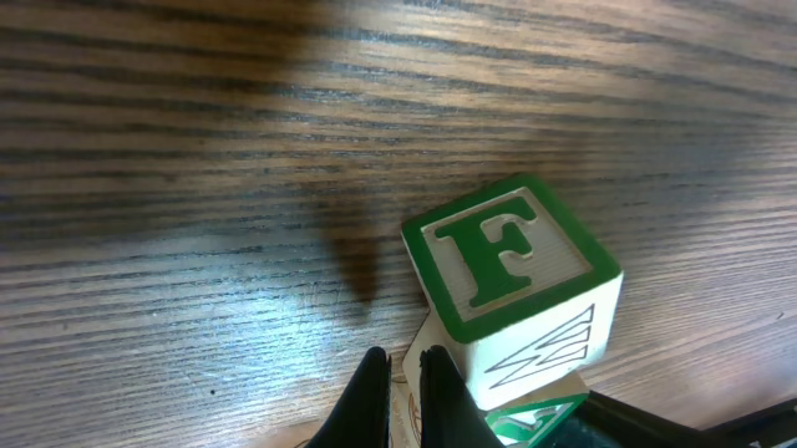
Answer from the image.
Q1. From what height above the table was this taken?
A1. 2.3in.

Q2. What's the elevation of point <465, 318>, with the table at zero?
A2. 0.9in.

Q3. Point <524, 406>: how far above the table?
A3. 1.1in.

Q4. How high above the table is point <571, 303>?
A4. 1.1in.

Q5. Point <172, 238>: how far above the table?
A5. 0.0in.

